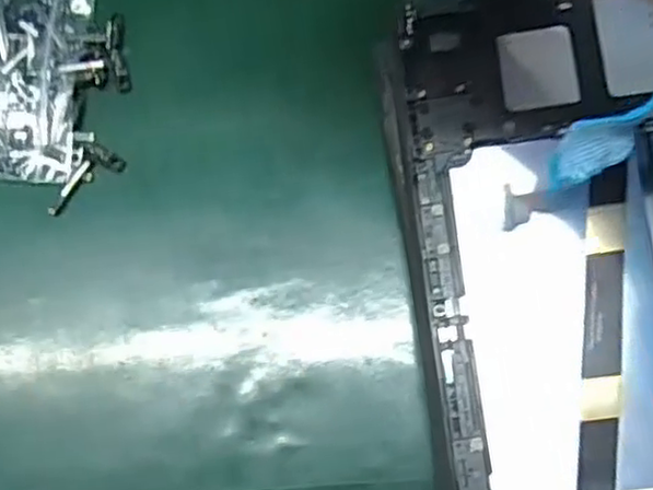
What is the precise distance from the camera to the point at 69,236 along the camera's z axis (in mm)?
312

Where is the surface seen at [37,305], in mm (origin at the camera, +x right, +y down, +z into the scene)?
(-127, 26, 308)

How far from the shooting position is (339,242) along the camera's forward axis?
1.037ft

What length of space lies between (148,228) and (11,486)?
0.412 feet

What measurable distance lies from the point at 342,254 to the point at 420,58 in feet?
0.267

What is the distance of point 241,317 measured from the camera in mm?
305

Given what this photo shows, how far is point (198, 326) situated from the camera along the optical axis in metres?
0.304

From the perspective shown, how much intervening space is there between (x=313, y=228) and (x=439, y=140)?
61 millimetres

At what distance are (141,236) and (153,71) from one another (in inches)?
2.96

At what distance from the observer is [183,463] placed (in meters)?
0.289

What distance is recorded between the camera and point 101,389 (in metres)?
0.295

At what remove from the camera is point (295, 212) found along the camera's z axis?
0.319 meters

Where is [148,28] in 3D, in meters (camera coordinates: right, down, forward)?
(-0.081, -0.095, 0.338)

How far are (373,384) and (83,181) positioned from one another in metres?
0.153

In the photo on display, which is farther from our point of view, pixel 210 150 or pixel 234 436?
pixel 210 150

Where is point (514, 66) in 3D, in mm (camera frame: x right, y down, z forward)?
(71, -67, 310)

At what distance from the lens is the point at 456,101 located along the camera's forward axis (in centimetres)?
30.4

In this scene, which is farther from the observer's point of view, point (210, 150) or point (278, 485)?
point (210, 150)

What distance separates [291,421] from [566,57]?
7.01 inches

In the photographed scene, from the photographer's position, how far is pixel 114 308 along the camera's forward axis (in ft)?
1.006
